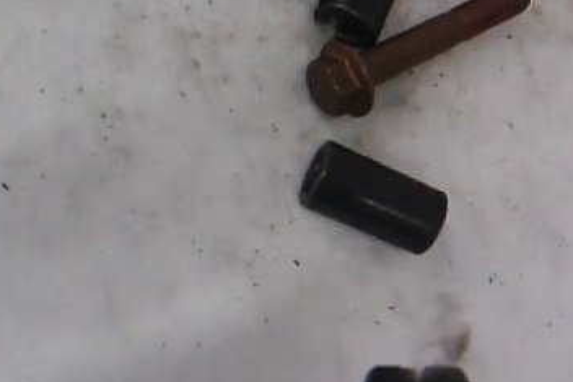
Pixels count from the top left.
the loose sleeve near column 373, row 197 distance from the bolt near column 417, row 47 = 5 centimeters
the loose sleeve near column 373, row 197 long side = 4 centimeters
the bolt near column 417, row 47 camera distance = 21 centimeters
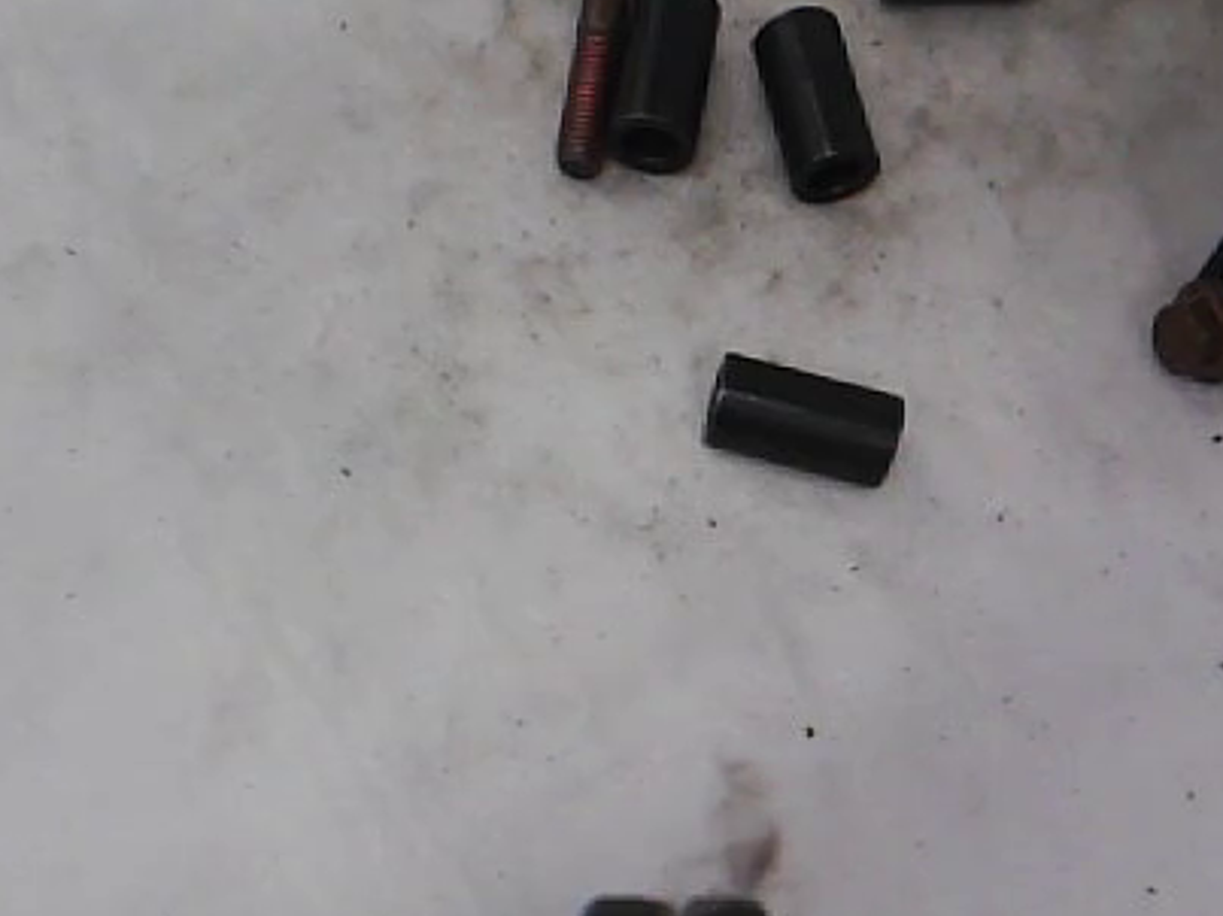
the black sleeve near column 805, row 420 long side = 3 centimeters
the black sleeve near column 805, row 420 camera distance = 27 centimeters
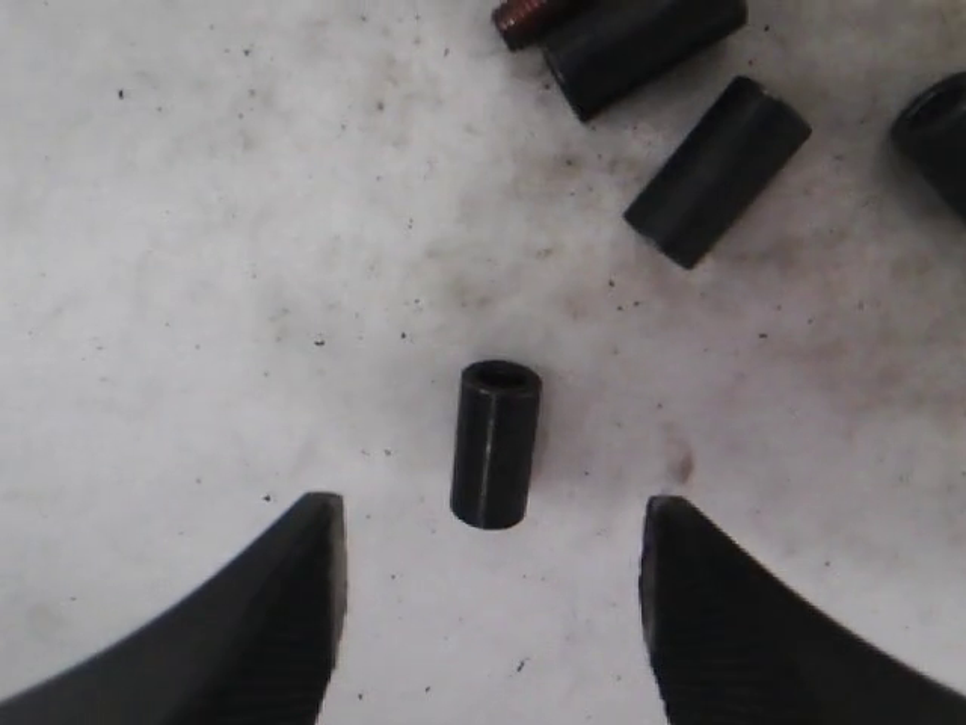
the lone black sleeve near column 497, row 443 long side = 4 centimeters
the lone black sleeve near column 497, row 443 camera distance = 16 centimeters
